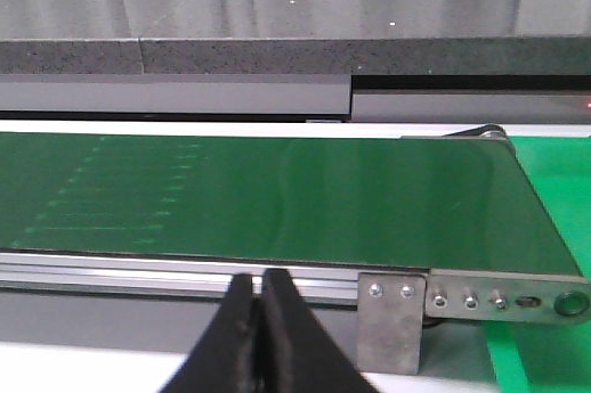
Should someone push the metal bracket rightward, as the camera sees it, to bring it within the gripper's reach? Return JSON.
Answer:
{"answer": "no"}
Would a rule saying the gripper must be to the left of the metal bracket, in the camera's view, be satisfied? Return JSON.
Answer:
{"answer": "yes"}
